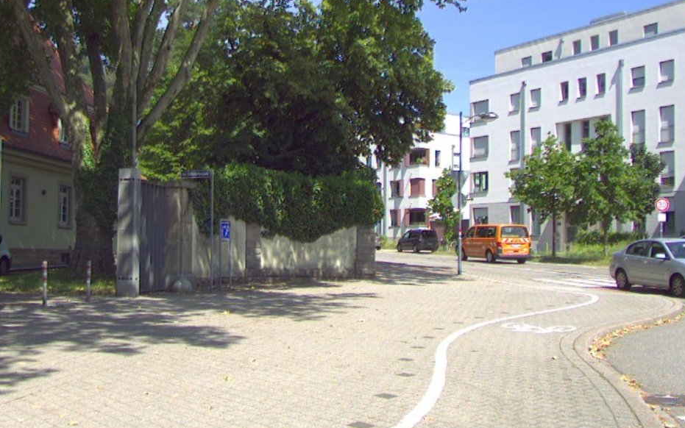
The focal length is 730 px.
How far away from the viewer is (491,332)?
11137mm

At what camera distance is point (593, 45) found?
58.3 metres

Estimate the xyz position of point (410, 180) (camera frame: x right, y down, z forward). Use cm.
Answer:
(624, -314, 7466)

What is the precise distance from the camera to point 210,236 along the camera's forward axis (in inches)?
817

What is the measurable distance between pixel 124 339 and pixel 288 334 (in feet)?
7.51

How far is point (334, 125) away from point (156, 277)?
11.1 metres

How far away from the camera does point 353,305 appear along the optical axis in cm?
1515

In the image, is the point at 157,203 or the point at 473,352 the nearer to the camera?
the point at 473,352

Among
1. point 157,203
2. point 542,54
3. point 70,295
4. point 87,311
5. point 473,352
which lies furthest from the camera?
point 542,54

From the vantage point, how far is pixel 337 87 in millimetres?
30917

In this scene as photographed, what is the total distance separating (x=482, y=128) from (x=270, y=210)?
43.8 meters

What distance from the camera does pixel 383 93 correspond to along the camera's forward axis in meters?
29.7

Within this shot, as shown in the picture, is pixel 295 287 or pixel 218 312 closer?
pixel 218 312

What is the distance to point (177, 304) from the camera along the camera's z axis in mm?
14721

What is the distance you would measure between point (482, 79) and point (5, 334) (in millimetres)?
58269

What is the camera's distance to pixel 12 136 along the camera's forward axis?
28.0 m

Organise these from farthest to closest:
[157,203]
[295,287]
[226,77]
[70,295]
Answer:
[226,77] → [295,287] → [157,203] → [70,295]

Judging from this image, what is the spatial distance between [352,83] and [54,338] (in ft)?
69.4

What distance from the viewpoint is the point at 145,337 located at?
30.9 ft

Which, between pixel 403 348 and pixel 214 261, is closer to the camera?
pixel 403 348

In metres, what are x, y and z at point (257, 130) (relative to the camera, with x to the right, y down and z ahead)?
(-3.17, -2.99, 27.06)

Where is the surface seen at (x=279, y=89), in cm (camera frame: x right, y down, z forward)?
(-246, -463, 2840)

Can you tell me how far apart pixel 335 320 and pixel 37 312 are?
5189 mm
